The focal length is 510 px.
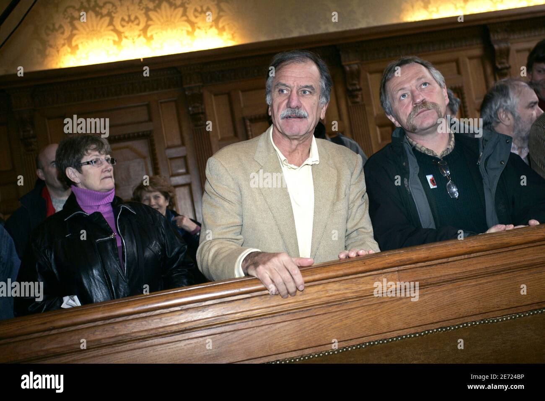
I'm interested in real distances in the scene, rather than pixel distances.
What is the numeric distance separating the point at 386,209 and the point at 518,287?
0.75 meters

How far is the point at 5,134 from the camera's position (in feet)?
17.2

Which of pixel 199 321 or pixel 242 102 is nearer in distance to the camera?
pixel 199 321

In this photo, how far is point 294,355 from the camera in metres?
1.40

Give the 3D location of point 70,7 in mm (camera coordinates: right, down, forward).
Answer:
(-2161, -2063, 5469)

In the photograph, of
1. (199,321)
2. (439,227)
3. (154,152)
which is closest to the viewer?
(199,321)

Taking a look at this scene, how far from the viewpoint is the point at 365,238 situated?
210 cm

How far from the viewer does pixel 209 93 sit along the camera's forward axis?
546 cm

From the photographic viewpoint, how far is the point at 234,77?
5.48 meters

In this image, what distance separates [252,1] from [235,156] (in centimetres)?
394

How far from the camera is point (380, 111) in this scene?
18.3 ft

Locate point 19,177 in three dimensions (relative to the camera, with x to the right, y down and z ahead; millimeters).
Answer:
(-2541, -229, 5141)

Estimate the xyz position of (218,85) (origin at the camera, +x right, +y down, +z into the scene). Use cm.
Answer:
(-58, -123, 547)

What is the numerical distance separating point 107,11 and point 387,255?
16.5ft

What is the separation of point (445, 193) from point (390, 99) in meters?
0.55

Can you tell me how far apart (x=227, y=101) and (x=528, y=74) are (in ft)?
9.65

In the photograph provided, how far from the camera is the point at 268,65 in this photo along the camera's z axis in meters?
5.51

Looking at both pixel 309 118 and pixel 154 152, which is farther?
pixel 154 152

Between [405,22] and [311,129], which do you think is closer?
[311,129]

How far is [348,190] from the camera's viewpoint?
2.23 m

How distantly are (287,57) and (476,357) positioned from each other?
147 centimetres

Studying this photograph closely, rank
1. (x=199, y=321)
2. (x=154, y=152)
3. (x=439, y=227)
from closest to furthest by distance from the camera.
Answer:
1. (x=199, y=321)
2. (x=439, y=227)
3. (x=154, y=152)

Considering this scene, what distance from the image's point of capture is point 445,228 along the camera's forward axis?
2.04 metres
